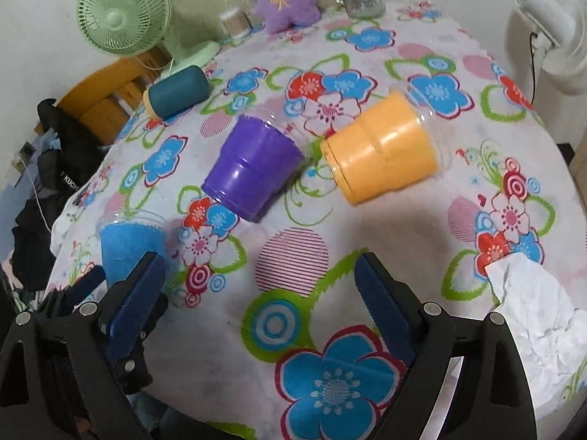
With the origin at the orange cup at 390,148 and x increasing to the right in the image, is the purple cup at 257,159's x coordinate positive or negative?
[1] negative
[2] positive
1
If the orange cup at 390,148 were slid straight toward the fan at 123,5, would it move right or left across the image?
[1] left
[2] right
1
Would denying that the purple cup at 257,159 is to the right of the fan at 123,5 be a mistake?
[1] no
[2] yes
2
